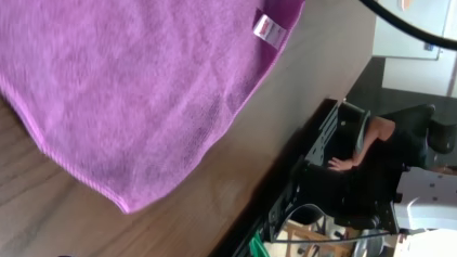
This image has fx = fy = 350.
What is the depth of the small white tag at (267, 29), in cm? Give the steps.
Real size ≈ 3.0 cm
Edge pixels: (257, 22), (282, 39)
Apparent size = √((282 − 257)² + (39 − 22)²) = 30 px
Depth = focal length × real size / apparent size = 350 × 3.0 / 30 = 35.0 cm
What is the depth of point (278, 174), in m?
0.504
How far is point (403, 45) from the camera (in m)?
3.292
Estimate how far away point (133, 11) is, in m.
0.225
